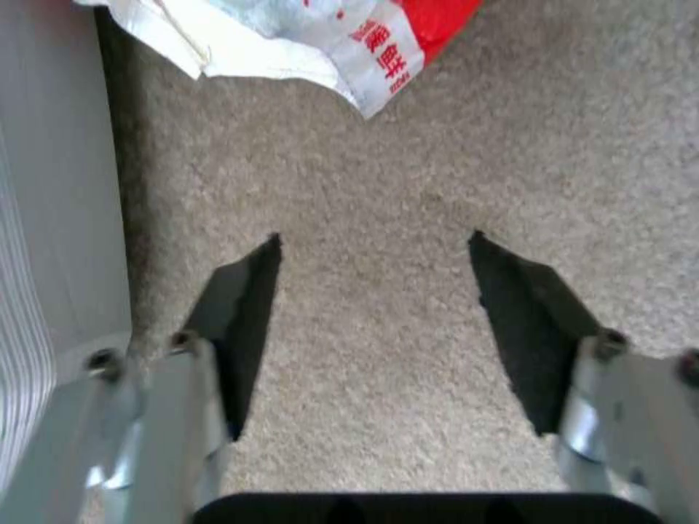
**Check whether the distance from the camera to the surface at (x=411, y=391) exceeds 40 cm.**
no

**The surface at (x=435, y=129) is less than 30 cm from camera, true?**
yes

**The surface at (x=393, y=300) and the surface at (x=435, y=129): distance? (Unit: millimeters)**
approx. 61 mm

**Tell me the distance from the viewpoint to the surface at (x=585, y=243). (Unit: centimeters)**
approx. 13.9 cm

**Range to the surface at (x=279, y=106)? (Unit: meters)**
approx. 0.158 m

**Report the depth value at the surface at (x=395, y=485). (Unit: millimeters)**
approx. 196 mm

